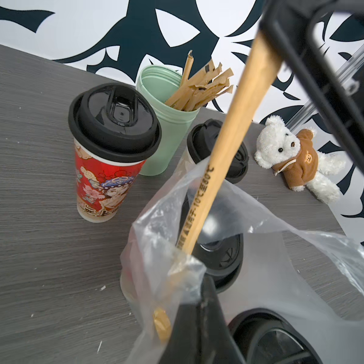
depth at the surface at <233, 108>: 6.3 centimetres
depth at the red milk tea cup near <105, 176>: 21.7 centimetres
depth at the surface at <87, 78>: 48.0 centimetres
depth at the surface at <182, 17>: 46.9 centimetres
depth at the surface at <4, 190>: 29.0 centimetres
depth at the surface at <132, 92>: 21.8 centimetres
